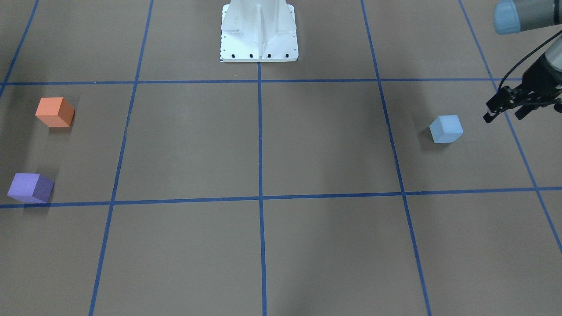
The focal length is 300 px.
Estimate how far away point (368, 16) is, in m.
1.14
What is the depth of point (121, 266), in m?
0.75
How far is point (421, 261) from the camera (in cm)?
78.0
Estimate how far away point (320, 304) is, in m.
0.73
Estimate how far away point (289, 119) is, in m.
0.94
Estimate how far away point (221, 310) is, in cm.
71.7
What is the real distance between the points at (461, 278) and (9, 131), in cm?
130.7
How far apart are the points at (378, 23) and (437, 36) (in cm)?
22.1
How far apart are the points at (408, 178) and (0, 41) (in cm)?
138.4
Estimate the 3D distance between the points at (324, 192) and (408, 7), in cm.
84.8
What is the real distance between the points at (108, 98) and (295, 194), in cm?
65.6
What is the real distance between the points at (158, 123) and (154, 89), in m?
0.13
